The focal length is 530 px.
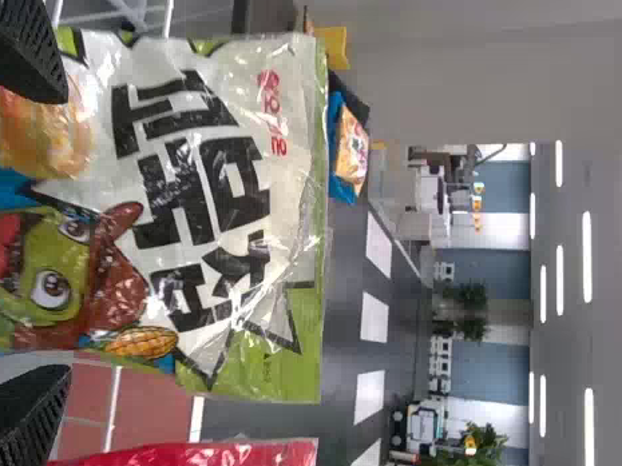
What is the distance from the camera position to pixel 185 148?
0.205 m

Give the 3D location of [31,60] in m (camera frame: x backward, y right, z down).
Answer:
(-0.132, -0.073, -0.045)

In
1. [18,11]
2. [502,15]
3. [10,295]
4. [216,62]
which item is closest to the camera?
[18,11]

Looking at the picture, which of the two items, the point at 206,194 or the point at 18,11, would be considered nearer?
the point at 18,11

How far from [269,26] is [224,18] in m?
0.647

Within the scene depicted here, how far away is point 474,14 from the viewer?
1.473 meters

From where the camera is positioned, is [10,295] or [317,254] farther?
[317,254]

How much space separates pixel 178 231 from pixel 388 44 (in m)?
1.499

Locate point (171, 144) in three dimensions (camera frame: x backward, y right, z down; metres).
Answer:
(-0.204, -0.055, -0.035)

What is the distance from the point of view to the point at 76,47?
19.7cm

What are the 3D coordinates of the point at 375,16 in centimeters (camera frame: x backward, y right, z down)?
(-157.9, 19.0, -64.8)

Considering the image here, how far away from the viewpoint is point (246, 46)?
23.8 centimetres

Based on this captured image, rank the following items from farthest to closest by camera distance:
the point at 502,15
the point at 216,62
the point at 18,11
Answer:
the point at 502,15 → the point at 216,62 → the point at 18,11

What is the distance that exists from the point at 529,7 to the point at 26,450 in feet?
5.225

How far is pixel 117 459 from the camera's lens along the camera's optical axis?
7.49 inches

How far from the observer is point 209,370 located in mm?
211

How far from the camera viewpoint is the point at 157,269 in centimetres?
19.5

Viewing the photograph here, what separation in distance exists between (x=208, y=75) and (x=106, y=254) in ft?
0.289

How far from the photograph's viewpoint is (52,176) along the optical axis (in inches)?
7.28

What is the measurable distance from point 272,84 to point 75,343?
135mm

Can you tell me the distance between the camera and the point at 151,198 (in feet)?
0.645

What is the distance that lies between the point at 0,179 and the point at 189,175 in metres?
0.067
